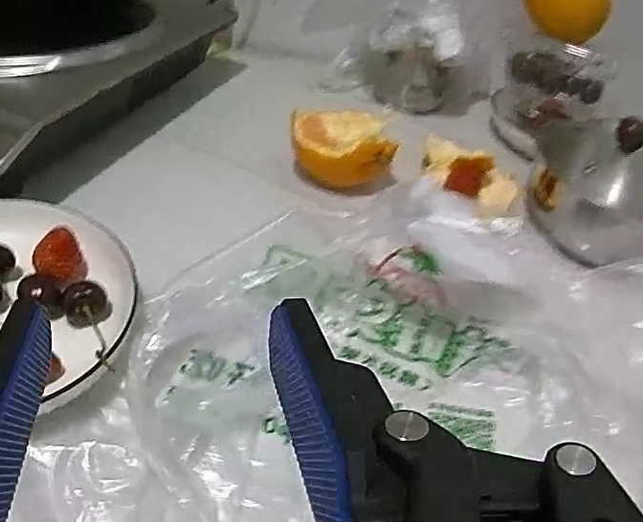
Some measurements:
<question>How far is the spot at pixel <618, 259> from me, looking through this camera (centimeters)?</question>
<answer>44.7</answer>
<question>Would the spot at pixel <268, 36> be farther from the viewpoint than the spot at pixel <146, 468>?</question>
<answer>yes</answer>
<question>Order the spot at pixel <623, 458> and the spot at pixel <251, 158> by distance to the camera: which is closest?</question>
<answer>spot at pixel <623, 458></answer>
